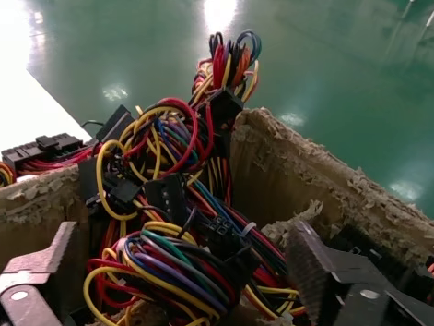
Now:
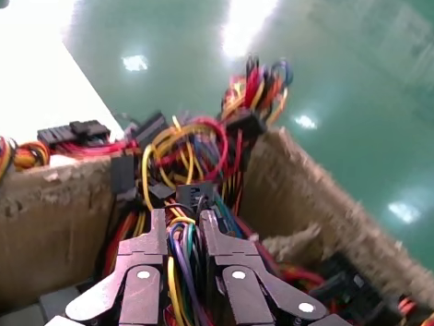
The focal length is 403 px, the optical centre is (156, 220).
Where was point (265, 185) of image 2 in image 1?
[255, 170]
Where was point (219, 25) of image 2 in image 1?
[190, 40]
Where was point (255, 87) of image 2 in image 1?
[222, 62]
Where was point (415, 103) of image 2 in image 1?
[395, 81]
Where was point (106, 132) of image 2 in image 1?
[77, 143]
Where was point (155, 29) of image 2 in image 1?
[127, 54]
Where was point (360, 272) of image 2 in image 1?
[376, 244]
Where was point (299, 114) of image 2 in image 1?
[285, 111]
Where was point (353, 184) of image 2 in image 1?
hidden
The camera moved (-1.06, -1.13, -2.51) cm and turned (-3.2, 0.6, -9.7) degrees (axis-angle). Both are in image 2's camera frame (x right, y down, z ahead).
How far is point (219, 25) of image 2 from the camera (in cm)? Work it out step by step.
Same point in image 1: (190, 40)
Lens distortion: small
Without the rotation = (190, 40) rotated by (3.2, -0.6, 9.7) degrees = (219, 21)
Parallax in y = 21 − 25 = -4 px, too small to triangulate
Depth ≈ 243.8 cm
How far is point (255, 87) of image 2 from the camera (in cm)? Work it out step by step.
Same point in image 1: (222, 62)
Lens distortion: small
Without the rotation = (222, 62) rotated by (3.2, -0.6, 9.7) degrees = (247, 49)
Parallax in y = 49 − 87 = -38 px
Pixels from centre = 49 − 220 = -171 px
Depth = (focal length × move down − pixels from centre × move ahead) ÷ parallax = (403 × (-1.13) − (-171) × (-2.51)) ÷ (-38) = (-455.39 − 429.21) ÷ (-38) = -884.6 ÷ (-38) = 23.3 cm
